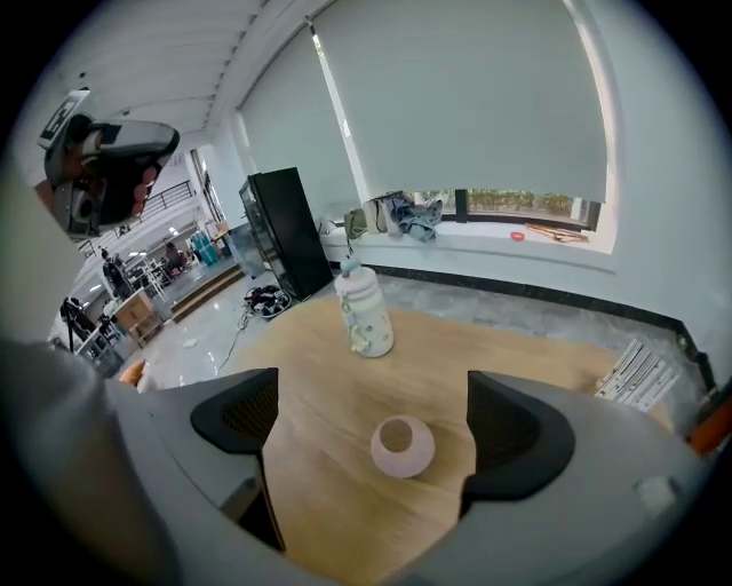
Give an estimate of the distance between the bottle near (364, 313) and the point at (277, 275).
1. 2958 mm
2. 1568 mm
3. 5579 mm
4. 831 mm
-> 2
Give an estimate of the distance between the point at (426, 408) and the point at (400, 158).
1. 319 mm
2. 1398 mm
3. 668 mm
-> 2
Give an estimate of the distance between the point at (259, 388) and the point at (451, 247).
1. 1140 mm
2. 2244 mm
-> 1
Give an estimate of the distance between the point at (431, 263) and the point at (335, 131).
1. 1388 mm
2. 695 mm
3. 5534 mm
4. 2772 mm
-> 1
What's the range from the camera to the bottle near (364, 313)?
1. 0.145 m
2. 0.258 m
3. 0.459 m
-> 2
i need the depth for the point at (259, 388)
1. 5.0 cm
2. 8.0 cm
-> 2
